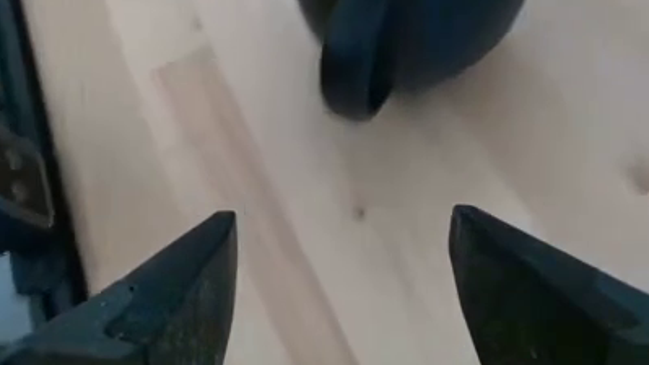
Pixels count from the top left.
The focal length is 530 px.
In this frame, does nudging the gripper right put more distance between it and the low wooden board @ 623,134?
Answer:
no
Quick one: down or up in the image to get the gripper lined up with the handle?
Answer:
up
To reach the low wooden board @ 623,134, which way would the handle need to slide across the image, right or left?
Answer:
right
To get the handle to the low wooden board @ 623,134, which way does it have to go in the frame: down or up?
Answer:
down
Is it true that advancing the gripper 3.1 inches would make its fingertips overshoot the low wooden board @ 623,134?
Answer:
no
